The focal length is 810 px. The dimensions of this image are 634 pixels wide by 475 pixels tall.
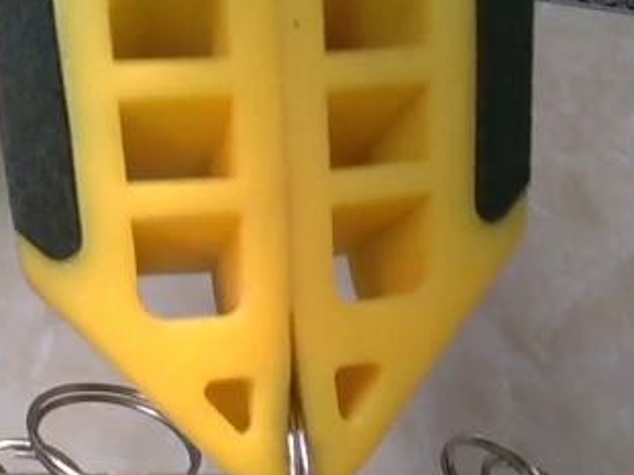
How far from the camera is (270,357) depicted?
82 millimetres

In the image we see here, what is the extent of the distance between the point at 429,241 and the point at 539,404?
44.9cm

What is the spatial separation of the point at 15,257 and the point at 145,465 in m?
0.143

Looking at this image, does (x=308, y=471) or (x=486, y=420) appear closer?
(x=308, y=471)

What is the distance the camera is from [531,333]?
532 mm

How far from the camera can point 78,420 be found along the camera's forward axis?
1.354 ft

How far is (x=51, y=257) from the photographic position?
2.97 inches

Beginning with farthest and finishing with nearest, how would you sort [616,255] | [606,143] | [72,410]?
[606,143]
[616,255]
[72,410]

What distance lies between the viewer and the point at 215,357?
0.080 m

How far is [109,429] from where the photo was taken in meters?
0.415

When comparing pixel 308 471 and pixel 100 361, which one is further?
pixel 100 361

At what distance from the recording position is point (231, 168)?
0.266 ft

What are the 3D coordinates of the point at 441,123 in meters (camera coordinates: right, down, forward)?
(0.013, -0.012, 0.084)

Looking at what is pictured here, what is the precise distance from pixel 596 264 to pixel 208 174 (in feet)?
1.756

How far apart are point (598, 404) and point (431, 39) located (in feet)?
1.587

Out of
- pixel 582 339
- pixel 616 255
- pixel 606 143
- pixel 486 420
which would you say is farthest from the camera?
pixel 606 143

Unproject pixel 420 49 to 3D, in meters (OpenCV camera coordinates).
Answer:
(0.010, -0.019, 0.082)

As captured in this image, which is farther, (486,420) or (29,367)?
(486,420)

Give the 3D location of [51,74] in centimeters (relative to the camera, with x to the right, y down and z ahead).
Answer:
(-2.5, -1.5, 7.4)

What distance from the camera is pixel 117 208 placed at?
76mm

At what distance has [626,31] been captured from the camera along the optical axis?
749 mm

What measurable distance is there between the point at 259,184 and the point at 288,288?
0.011 metres

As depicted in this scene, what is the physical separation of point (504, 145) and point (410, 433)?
1.320 ft
